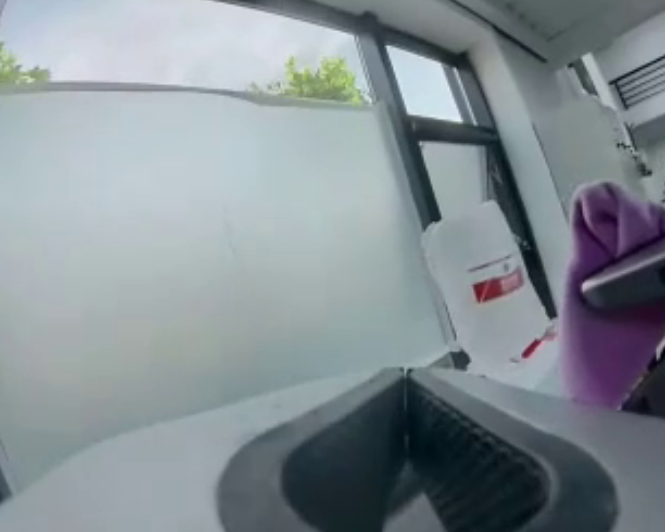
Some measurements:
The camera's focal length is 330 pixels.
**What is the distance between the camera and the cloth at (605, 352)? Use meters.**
Estimated at 0.199 meters.

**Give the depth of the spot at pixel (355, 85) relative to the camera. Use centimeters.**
151.4 centimeters or so.

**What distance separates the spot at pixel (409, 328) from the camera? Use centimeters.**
I'd say 141.4 centimeters.

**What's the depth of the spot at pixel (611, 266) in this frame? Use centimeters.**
Looks like 18.4 centimeters.

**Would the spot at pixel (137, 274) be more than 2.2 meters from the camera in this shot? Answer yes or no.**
No.

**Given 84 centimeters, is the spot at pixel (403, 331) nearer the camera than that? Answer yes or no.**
No.

